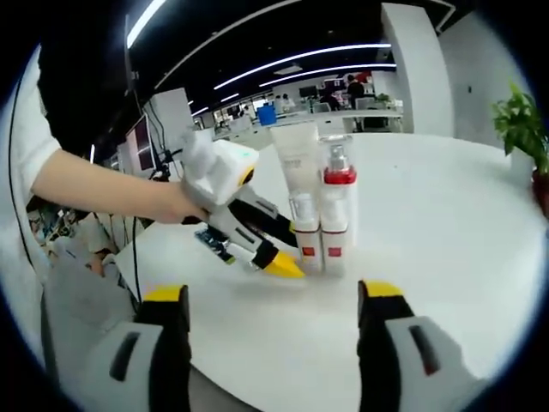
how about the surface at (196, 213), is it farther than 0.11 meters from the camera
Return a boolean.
True
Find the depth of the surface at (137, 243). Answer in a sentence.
The surface at (137, 243) is at a depth of 0.432 meters.
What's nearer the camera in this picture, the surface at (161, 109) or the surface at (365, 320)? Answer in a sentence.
Comparing the surface at (161, 109) and the surface at (365, 320), the smaller distance from the camera belongs to the surface at (365, 320).
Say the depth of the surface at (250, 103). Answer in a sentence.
Judging by eye, the surface at (250, 103) is 4.897 meters from the camera.
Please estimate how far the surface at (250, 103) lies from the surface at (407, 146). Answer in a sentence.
The distance of the surface at (250, 103) from the surface at (407, 146) is about 5.335 meters.
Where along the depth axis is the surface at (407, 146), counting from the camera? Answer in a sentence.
The range from the camera to the surface at (407, 146) is 0.587 meters.
